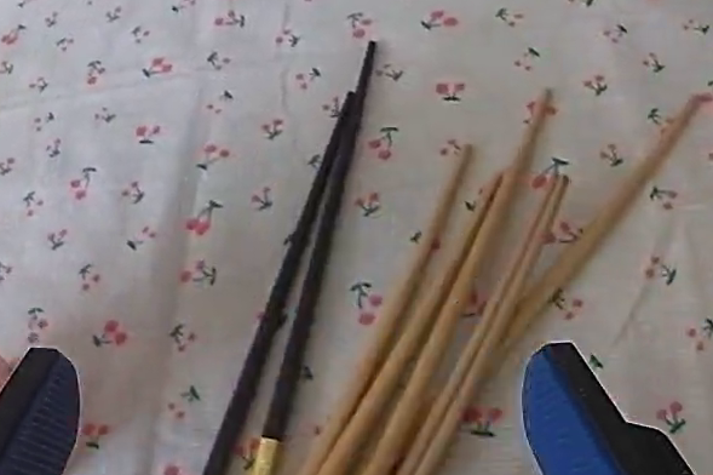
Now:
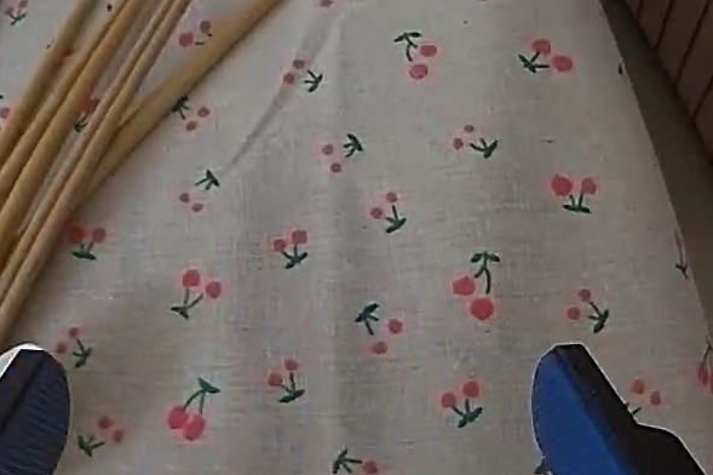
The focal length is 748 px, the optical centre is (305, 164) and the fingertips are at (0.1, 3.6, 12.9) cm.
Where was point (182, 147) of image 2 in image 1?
[564, 334]
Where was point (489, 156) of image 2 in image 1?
out of view
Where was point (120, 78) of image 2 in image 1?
[508, 273]
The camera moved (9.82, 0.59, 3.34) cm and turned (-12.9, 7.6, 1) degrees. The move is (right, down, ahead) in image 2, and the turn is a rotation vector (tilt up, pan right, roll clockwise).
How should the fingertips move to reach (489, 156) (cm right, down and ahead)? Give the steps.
Same point in image 1: out of view, so can't triangulate
Depth ~ 21.1 cm
Right of the camera = (x - centre x) * depth / focal length = (489 - 305) * 21.1 / 748 = 5.2 cm
Down from the camera = (y - centre y) * depth / focal length = (156 - 164) * 21.1 / 748 = -0.2 cm
Offset = (right, down, depth) - fingertips = (5.2, -0.2, 21.1) - (0.1, 3.6, 12.9) = (5.1, -3.8, 8.2) cm
Would closing now pinch that exact spot? no
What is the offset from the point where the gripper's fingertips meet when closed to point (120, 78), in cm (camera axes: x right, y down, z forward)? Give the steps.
Same point in image 1: (508, 273)
Lens distortion: small
Corrected for the turn = (508, 273) rotated by (12.9, -7.6, -1) degrees = (404, 100)
Parallax in x = 404 - 120 = 284 px
Pixels from centre = 404 - 305 = 99 px
Depth = (focal length * move right - pixels from centre * move ahead) / parallax = (748 * 9.82 - 99 * 3.34) / 284 = (7345.36 - 330.66) / 284 = 7014.7 / 284 = 24.7 cm
Right of the camera ~ -6.3 cm
Down from the camera ~ -2.9 cm
Offset = (right, down, depth) - fingertips = (-6.3, -2.9, 24.7) - (0.1, 3.6, 12.9) = (-6.4, -6.5, 11.8) cm
Would closing now pinch that exact spot? no
